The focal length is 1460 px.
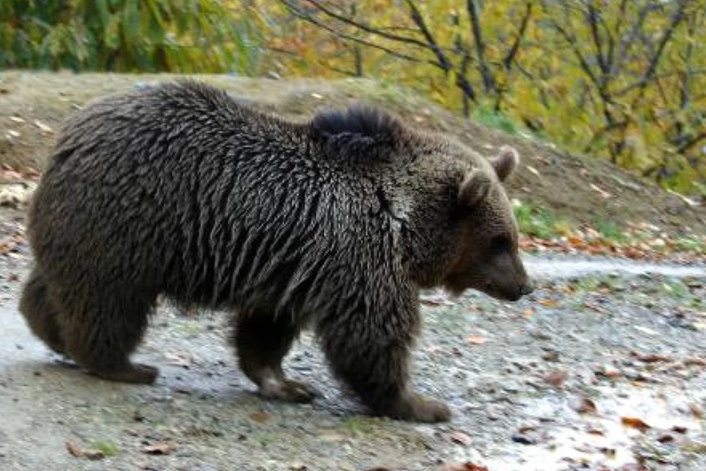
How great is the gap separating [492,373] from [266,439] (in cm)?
259

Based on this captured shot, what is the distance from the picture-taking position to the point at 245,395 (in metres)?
8.18

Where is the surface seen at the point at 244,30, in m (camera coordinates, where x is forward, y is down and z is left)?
(19.80, -2.77, 1.47)

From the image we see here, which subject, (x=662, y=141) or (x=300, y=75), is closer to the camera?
(x=662, y=141)

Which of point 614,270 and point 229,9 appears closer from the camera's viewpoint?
point 614,270

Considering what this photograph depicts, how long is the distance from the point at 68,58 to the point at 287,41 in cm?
1230

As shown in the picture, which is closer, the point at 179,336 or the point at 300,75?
the point at 179,336

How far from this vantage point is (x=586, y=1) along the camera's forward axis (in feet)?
80.3

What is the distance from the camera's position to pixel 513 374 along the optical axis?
9.39 meters

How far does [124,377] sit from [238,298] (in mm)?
732

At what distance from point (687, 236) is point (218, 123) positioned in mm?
12297

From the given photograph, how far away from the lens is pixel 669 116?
25.0m

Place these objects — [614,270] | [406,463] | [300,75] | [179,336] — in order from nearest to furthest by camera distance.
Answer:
[406,463] < [179,336] < [614,270] < [300,75]

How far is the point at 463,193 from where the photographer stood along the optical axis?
311 inches

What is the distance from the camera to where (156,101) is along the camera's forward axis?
25.4ft

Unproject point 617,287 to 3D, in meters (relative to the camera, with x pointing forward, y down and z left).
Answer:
(13.26, 0.47, -2.41)

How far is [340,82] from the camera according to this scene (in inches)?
752

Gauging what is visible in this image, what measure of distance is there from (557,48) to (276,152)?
1772 cm

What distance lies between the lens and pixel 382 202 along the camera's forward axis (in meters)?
7.87

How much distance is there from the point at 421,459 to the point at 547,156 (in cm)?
1271

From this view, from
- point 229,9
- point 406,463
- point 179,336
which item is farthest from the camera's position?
point 229,9

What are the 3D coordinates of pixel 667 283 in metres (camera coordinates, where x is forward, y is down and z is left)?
(13.80, 0.46, -2.97)

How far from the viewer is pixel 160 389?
784 centimetres
